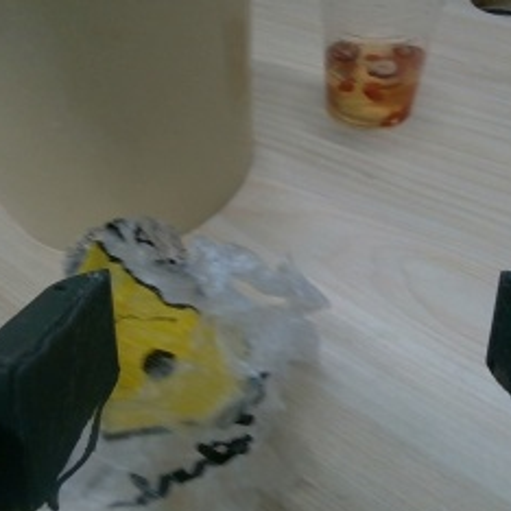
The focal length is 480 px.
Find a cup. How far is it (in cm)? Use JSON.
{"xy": [376, 29], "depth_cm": 21.3}
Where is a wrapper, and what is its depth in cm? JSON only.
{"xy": [169, 466], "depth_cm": 11.7}
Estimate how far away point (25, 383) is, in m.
0.060
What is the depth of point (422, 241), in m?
0.212
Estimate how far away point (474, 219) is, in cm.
21.8
